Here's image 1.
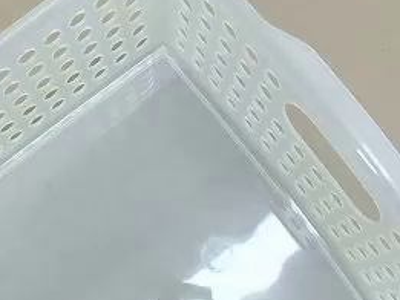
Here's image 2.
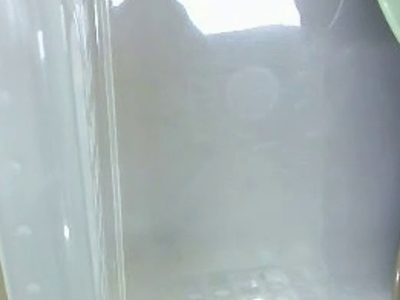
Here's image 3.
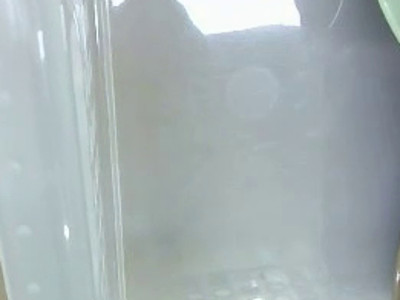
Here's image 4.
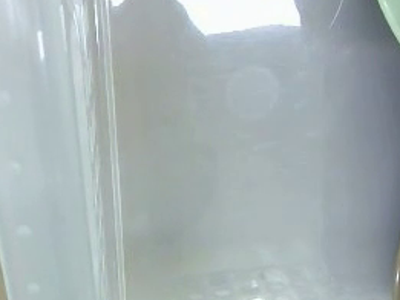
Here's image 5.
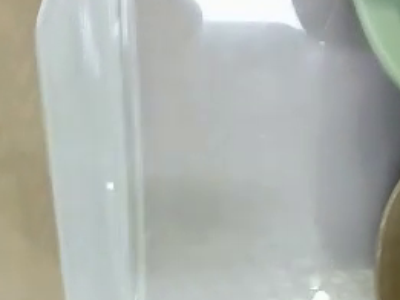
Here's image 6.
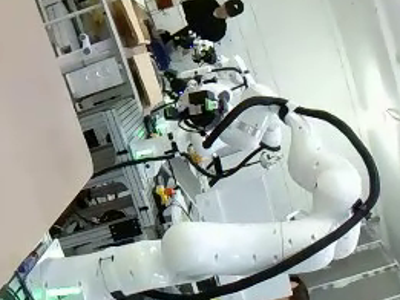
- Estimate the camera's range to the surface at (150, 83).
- I'd estimate 2.533m.
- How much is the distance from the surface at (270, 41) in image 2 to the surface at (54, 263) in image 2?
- Straight line: 0.106m.
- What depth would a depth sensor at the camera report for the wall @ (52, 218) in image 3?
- Depth: 0.074m.
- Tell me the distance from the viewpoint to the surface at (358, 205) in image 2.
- Around 0.186m.
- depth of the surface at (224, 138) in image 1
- It's roughly 0.255m from the lens.
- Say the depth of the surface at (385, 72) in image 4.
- 0.186m from the camera.
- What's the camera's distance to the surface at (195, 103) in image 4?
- Around 0.176m.
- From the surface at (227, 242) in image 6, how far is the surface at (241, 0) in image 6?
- Close to 4.271m.
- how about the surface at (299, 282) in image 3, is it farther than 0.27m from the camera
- no
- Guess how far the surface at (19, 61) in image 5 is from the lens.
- The depth is 0.168m.
